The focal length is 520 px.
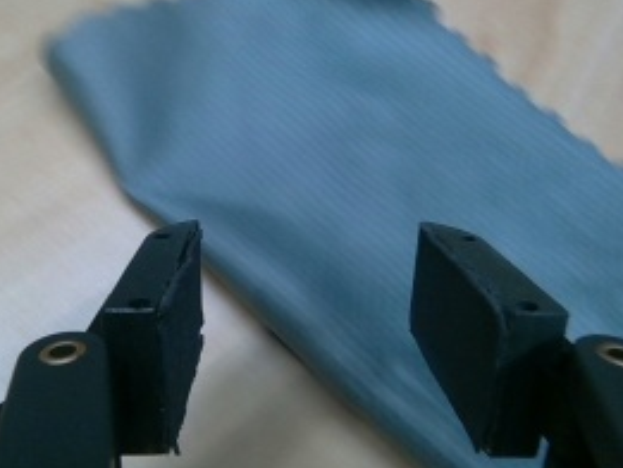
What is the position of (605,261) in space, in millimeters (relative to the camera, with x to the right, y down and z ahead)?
(81, 8, 153)

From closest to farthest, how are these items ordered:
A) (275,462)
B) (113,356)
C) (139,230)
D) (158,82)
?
(113,356), (275,462), (139,230), (158,82)

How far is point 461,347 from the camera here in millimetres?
76

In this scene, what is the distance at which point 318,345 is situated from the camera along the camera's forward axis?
127 mm

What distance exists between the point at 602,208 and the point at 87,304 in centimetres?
15.0

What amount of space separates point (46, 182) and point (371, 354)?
0.10 m

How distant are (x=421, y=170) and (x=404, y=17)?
6.4 cm

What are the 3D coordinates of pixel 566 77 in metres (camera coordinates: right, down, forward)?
(0.089, -0.055, 0.191)

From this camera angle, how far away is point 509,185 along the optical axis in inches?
6.34

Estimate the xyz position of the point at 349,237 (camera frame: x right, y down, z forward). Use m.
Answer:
(0.010, 0.001, 0.143)

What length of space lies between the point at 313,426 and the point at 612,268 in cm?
9.4

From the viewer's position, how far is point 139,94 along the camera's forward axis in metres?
0.16

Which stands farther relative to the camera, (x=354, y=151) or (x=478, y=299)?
(x=354, y=151)

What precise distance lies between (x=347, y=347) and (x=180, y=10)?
13.1cm

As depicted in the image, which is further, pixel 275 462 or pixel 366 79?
pixel 366 79

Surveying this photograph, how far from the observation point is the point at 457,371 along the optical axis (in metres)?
0.08

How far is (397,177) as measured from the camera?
0.513ft

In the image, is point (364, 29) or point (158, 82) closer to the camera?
point (158, 82)

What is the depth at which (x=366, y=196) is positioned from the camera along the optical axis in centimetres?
15.0

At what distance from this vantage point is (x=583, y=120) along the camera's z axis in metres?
0.18

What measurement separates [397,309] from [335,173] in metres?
0.04

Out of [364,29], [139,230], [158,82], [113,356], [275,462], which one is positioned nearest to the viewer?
[113,356]

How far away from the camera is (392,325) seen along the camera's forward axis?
13.2cm
